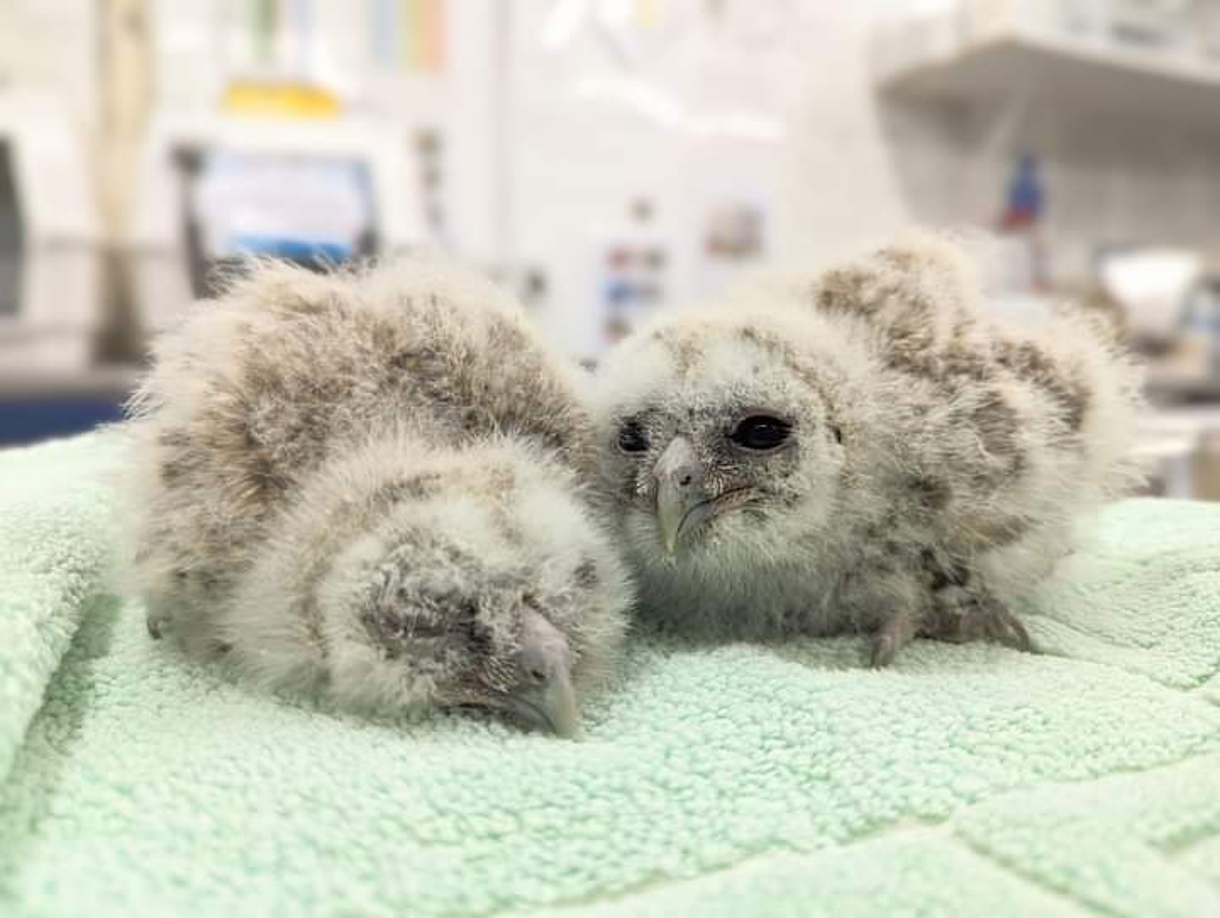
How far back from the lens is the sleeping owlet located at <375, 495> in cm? I'd estimate 35.2 centimeters.
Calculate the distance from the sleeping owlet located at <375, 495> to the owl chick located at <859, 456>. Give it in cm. Close to 13.3 centimeters.
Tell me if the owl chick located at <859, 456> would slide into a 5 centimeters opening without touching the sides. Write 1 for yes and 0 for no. 0
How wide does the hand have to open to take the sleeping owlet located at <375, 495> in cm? Probably around 10.0 centimeters.
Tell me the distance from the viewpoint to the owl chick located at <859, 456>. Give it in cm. It's 42.1 centimeters away.
